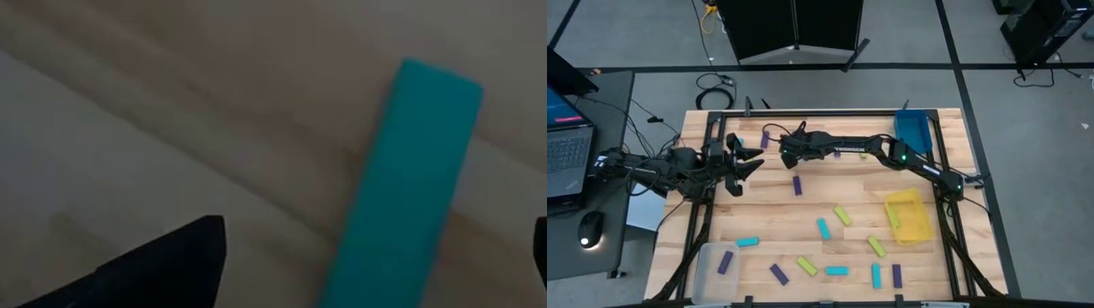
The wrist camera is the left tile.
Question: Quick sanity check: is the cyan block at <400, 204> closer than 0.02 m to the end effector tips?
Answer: yes

